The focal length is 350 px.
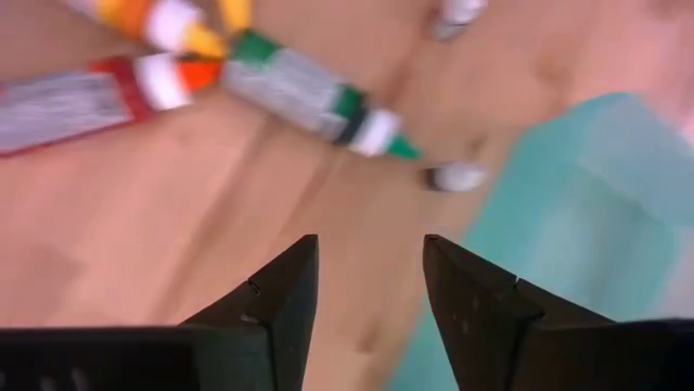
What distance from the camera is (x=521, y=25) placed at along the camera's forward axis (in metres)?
0.241

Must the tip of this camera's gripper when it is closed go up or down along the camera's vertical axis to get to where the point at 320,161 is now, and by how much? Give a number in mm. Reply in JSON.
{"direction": "up", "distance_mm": 39}

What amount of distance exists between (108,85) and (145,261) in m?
0.097

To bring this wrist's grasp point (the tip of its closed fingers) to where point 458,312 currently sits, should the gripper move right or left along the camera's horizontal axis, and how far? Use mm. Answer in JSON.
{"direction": "right", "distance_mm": 17}

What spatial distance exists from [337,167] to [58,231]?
16.0 centimetres

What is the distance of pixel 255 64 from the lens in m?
0.177

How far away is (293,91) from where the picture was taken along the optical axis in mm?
181

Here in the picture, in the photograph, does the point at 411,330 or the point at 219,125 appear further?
the point at 411,330

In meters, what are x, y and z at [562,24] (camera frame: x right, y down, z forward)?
(0.152, -0.121, 0.247)

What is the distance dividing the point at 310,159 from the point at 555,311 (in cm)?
17.1

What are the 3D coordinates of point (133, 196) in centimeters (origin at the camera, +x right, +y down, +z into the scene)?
(-12.1, 0.0, 19.9)

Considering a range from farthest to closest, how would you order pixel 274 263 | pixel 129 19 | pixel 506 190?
pixel 506 190 > pixel 129 19 > pixel 274 263

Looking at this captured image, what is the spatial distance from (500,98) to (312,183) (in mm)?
141

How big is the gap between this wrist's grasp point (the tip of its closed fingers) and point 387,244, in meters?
0.122

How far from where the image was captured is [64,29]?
7.44 inches

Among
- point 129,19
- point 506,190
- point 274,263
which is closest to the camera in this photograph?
point 274,263

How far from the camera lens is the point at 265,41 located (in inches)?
7.19

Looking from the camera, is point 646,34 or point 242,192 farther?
point 646,34

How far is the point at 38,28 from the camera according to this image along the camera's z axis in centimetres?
18.7

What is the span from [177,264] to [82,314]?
0.057m

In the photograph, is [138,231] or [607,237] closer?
[138,231]

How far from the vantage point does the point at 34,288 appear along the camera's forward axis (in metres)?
0.191

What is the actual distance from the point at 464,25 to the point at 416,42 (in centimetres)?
3.0

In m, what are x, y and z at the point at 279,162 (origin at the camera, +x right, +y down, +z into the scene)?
(-0.041, -0.020, 0.214)

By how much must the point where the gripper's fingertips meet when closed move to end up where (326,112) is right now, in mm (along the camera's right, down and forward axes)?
(-21, -62, 76)

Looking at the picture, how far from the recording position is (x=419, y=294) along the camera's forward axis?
9.22 inches

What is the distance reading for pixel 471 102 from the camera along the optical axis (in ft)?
0.775
